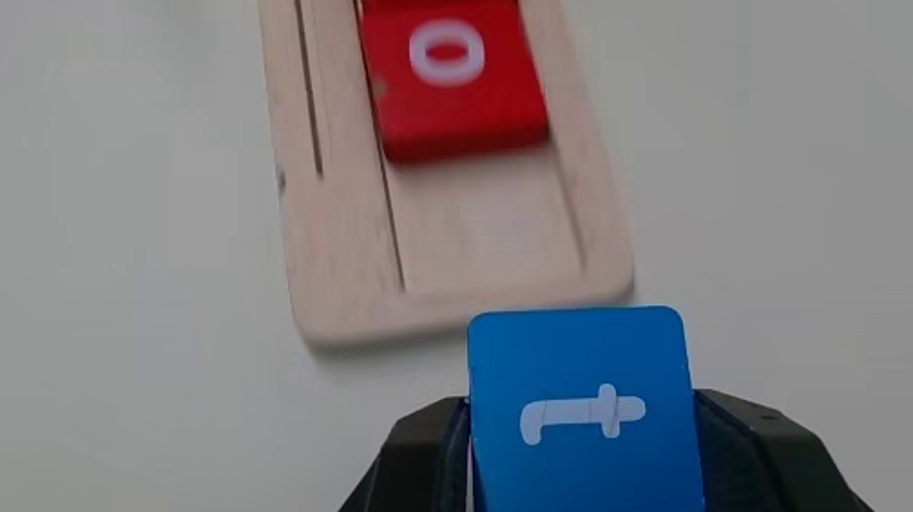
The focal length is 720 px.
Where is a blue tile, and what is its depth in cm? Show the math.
Pixel: (580, 391)
Endpoints: (471, 426), (692, 415)
Size in the image = √((692 − 471)² + (426 − 415)²) = 221 px
True size ≈ 3.0 cm
Distance from the camera = focal length × true size ÷ size in the image = 720 × 3.0 ÷ 221 = 9.8 cm
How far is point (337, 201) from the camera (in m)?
0.133
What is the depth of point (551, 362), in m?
0.098
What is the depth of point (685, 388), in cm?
9.7
